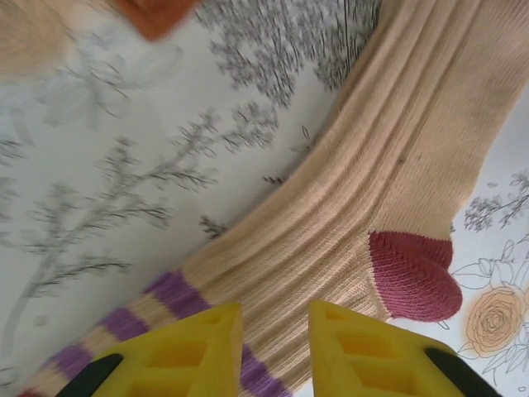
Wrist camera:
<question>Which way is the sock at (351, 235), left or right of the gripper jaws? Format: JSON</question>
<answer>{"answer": "right"}</answer>
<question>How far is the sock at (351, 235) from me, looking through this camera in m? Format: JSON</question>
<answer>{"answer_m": 0.128}</answer>
